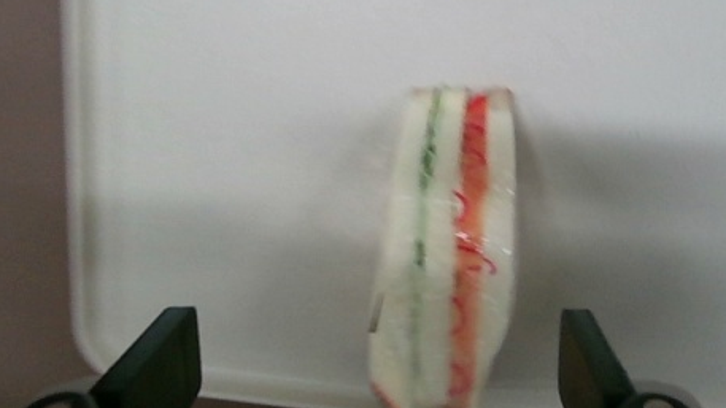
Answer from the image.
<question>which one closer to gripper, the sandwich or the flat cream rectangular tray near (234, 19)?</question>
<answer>sandwich</answer>
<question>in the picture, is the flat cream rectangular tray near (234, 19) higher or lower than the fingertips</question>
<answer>higher</answer>
